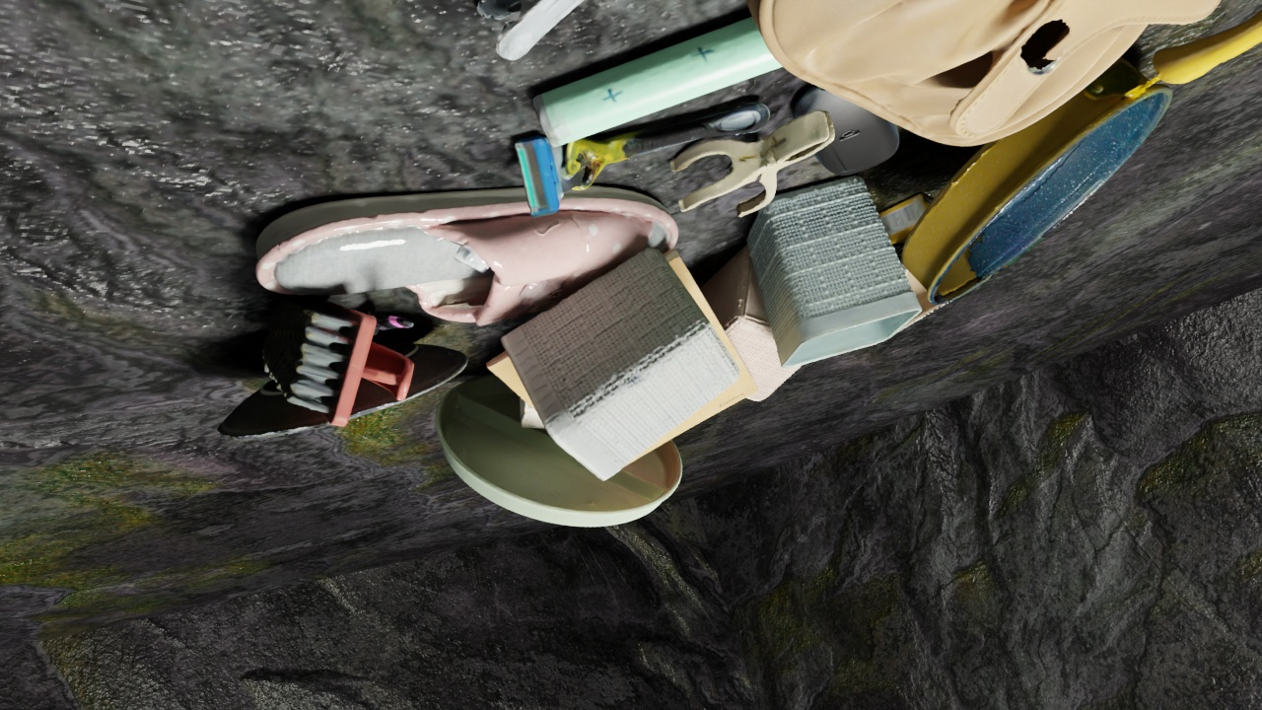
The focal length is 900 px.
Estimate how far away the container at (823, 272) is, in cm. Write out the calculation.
Opposite edges: (805, 187), (856, 350)
Real size ≈ 12.6 cm
Apparent size = √((856 - 805)² + (350 - 187)²) = 171 px
Depth = focal length · real size / apparent size = 900 · 12.6 / 171 = 66.3 cm
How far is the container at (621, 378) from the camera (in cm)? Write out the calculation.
Opposite edges: (540, 419), (712, 313)
Real size ≈ 12.8 cm
Apparent size = √((712 - 540)² + (419 - 313)²) = 202 px
Depth = focal length · real size / apparent size = 900 · 12.8 / 202 = 57.0 cm
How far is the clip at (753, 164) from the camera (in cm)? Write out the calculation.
Opposite edges: (672, 170), (834, 128)
Real size ≈ 9.8 cm
Apparent size = √((834 - 672)² + (170 - 128)²) = 167 px
Depth = focal length · real size / apparent size = 900 · 9.8 / 167 = 52.8 cm
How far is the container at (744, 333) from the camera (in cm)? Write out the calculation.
Opposite edges: (722, 267), (776, 390)
Real size ≈ 11.4 cm
Apparent size = √((776 - 722)² + (390 - 267)²) = 134 px
Depth = focal length · real size / apparent size = 900 · 11.4 / 134 = 76.6 cm
